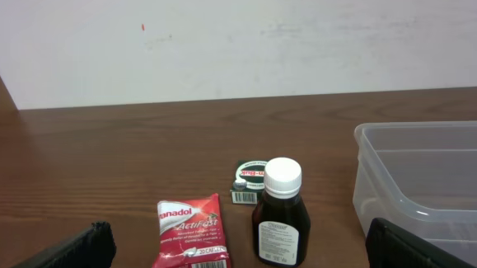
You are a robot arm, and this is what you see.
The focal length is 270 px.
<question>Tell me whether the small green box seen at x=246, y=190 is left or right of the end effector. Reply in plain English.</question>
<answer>I'd say right.</answer>
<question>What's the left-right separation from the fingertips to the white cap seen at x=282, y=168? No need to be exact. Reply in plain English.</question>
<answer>4 centimetres to the right, approximately.</answer>
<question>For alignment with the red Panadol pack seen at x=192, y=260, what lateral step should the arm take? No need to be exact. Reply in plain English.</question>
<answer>Should be 4 centimetres to the left.</answer>
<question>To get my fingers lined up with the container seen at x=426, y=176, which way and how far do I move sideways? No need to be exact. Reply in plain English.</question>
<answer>About 23 centimetres to the right.</answer>
